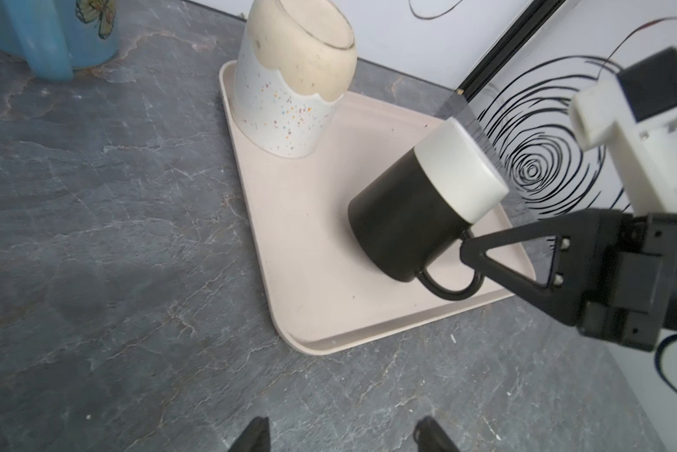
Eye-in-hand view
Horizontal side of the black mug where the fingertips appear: left
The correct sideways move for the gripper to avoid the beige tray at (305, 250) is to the right.
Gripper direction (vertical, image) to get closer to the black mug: up.
